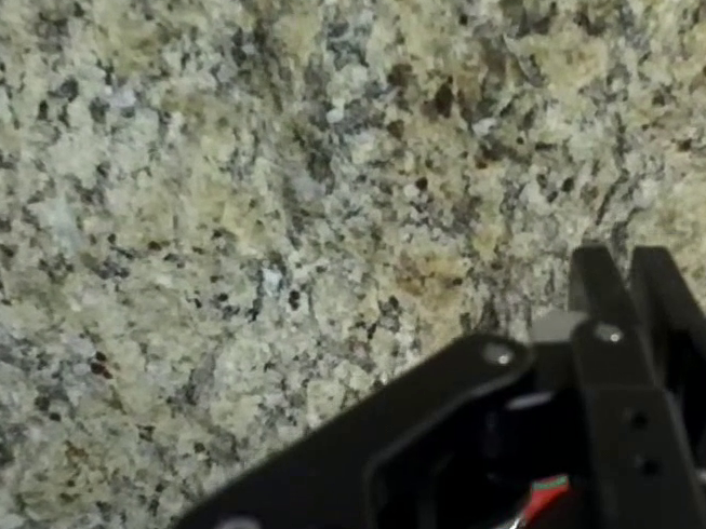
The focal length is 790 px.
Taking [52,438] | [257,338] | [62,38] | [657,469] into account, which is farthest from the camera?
[52,438]

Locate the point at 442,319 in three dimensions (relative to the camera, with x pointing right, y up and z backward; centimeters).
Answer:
(3.1, -1.9, -27.4)

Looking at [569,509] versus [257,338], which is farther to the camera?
[257,338]

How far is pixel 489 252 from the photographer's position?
263 mm

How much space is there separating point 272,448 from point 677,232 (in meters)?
0.17

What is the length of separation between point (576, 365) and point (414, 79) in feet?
0.49

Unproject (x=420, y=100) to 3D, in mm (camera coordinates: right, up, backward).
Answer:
(21, 52, -249)

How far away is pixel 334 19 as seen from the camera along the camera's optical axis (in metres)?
0.25

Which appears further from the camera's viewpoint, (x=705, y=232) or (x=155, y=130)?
(x=155, y=130)

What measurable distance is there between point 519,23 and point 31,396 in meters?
0.22

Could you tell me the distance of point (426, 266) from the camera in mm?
269

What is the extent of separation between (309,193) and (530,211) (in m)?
0.07

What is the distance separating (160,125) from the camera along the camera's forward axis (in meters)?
0.27

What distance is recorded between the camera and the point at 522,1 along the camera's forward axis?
23.3cm

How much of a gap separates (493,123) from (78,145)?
0.14 metres

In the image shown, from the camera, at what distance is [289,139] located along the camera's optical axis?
0.858ft

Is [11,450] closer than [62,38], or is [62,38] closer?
[62,38]

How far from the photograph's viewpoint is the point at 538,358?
12.3cm

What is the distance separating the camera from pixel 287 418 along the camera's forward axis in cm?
29.9

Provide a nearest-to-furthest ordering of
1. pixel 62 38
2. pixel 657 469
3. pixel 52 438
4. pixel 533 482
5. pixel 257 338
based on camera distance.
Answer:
pixel 657 469
pixel 533 482
pixel 62 38
pixel 257 338
pixel 52 438

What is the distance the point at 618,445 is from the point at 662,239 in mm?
177

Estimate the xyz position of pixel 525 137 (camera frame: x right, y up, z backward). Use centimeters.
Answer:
(5.5, 4.1, -24.7)

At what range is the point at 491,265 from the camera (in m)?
0.27
